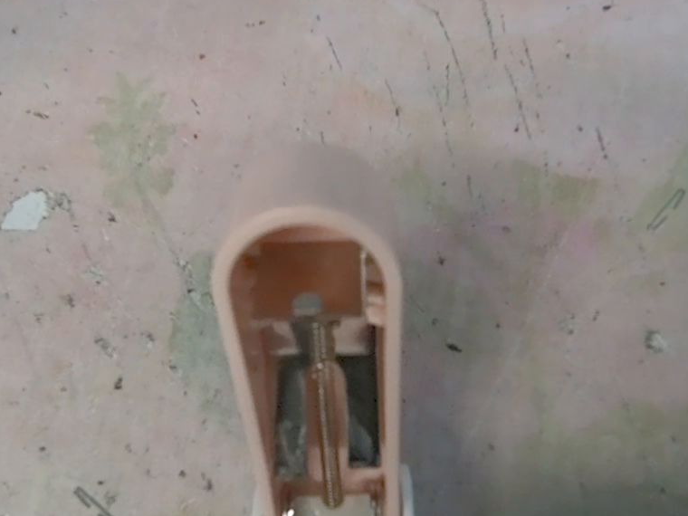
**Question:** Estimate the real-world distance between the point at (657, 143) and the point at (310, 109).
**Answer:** about 3in

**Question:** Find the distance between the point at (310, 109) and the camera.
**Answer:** about 6in

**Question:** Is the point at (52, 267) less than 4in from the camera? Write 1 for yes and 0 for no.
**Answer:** 0

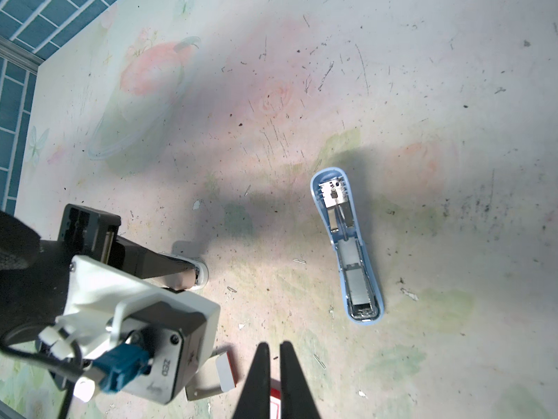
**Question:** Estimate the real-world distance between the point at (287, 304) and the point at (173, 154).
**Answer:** about 9in

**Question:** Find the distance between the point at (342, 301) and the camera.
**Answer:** about 8in

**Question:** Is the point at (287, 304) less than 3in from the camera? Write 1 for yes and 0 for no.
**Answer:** 0

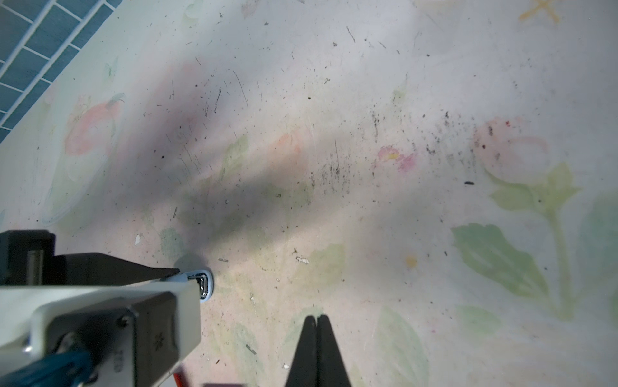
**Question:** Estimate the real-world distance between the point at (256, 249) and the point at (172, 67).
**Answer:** about 11in

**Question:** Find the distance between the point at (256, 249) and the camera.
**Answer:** about 8in

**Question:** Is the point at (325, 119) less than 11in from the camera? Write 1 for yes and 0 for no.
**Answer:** 1

